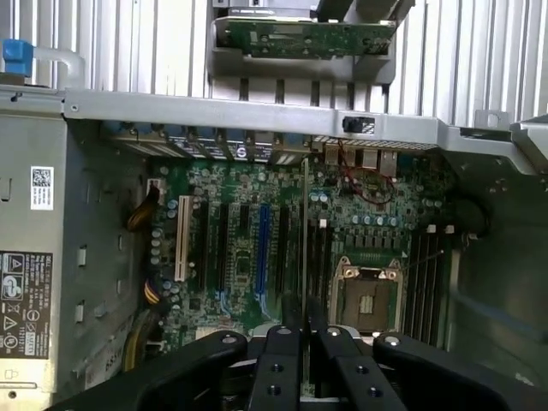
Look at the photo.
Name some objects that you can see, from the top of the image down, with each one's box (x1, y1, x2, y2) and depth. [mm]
- green circuit board: [223, 18, 396, 60]; 313 mm
- blue plastic latch: [3, 39, 33, 77]; 199 mm
- green motherboard: [148, 154, 454, 351]; 350 mm
- green circuit board: [307, 154, 455, 331]; 361 mm
- green circuit board: [152, 159, 302, 349]; 345 mm

